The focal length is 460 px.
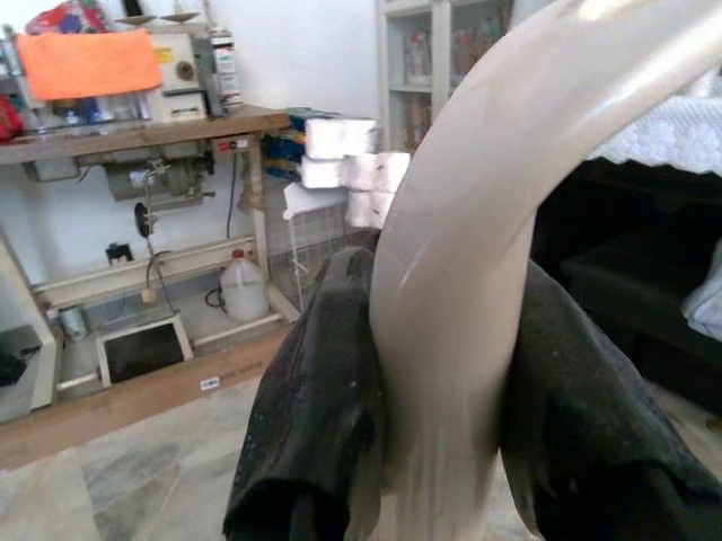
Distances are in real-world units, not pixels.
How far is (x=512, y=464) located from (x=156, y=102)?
1235 millimetres

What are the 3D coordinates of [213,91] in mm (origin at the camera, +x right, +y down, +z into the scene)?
(-387, -418, 1135)

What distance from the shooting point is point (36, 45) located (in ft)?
3.069

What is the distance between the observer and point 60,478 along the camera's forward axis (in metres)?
0.980

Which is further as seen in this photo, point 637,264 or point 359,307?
point 637,264

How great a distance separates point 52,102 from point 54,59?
0.432ft

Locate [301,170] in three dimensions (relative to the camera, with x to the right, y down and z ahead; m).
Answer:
(-0.175, -0.233, 1.204)

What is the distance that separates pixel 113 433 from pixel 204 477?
0.965 ft

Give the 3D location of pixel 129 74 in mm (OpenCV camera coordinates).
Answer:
(-552, -422, 1039)

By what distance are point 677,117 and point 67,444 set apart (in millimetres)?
1404

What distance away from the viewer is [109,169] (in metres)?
1.219

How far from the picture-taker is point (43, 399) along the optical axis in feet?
3.587

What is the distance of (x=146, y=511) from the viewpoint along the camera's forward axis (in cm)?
90.8

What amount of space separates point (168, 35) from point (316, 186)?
1.608 ft

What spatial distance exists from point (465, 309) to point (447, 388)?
0.50 inches

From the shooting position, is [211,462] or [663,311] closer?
[663,311]

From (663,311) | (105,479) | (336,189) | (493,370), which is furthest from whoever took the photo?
(336,189)

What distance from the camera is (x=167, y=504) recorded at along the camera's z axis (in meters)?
0.918

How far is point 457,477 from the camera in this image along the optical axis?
0.072m

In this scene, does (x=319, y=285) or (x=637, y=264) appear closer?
(x=319, y=285)

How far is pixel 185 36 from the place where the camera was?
41.97 inches

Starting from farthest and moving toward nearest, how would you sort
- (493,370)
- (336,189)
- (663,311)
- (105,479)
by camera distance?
(336,189) > (105,479) > (663,311) > (493,370)

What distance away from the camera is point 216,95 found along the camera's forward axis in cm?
114.1
